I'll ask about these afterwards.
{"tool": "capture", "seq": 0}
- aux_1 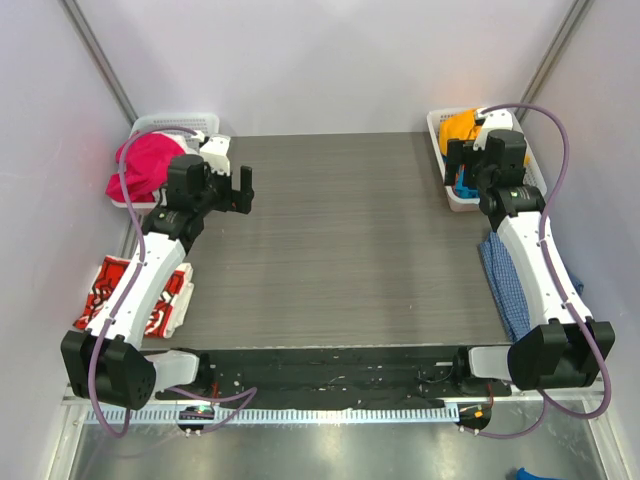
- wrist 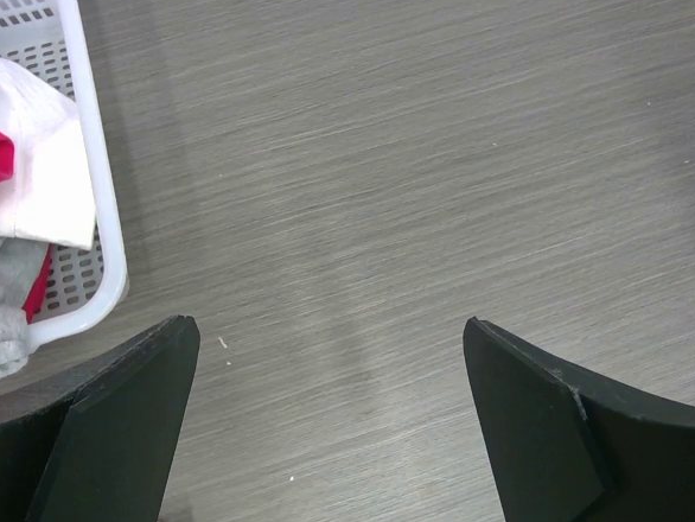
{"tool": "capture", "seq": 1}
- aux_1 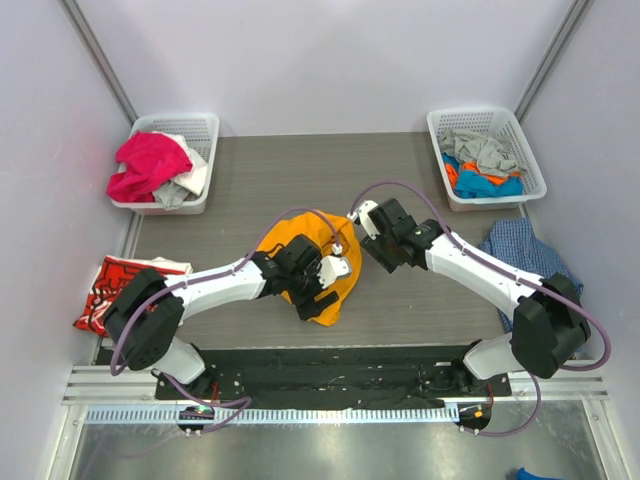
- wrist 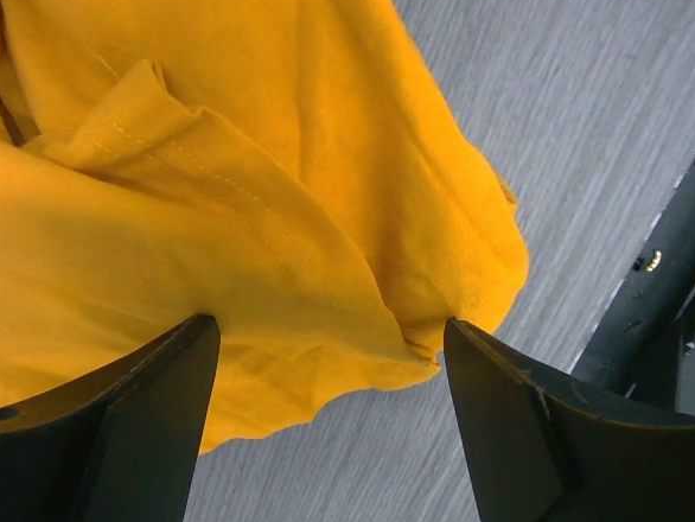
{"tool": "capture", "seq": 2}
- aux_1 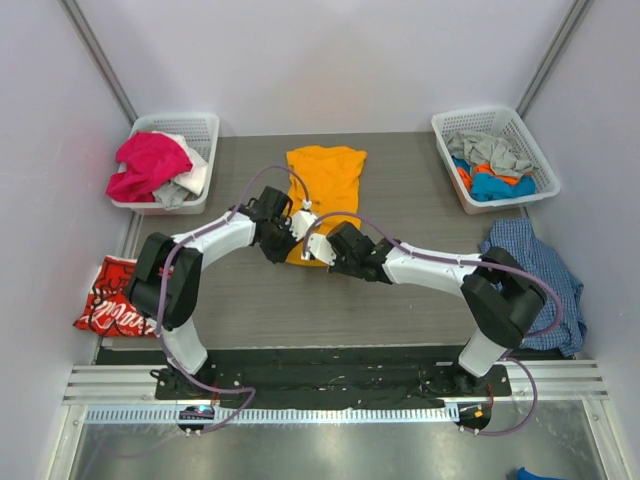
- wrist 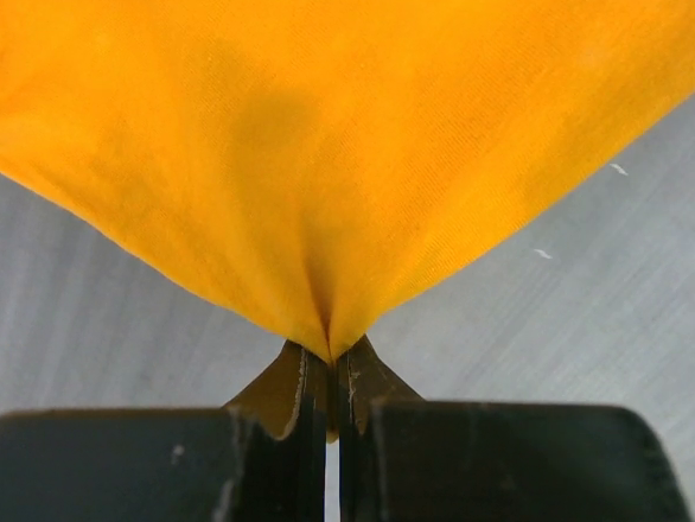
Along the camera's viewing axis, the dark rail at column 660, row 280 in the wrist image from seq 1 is 0.200 metres out.
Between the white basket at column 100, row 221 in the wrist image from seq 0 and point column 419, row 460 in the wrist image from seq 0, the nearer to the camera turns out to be the white basket at column 100, row 221 in the wrist image from seq 0.
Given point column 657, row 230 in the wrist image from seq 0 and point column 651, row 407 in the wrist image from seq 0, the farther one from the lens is point column 657, row 230 in the wrist image from seq 0.
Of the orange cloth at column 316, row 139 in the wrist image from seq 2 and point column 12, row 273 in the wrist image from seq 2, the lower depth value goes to the orange cloth at column 316, row 139 in the wrist image from seq 2.
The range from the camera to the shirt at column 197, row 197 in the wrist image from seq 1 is 0.123 metres.
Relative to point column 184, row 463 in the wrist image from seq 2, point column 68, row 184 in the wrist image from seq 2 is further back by 0.096 metres.
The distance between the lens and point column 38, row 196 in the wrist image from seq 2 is 0.150 metres.
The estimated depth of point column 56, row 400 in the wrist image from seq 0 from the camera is 0.079 metres.
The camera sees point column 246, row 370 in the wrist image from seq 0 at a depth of 0.371 metres.
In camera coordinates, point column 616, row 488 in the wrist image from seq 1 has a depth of 0.060 metres.
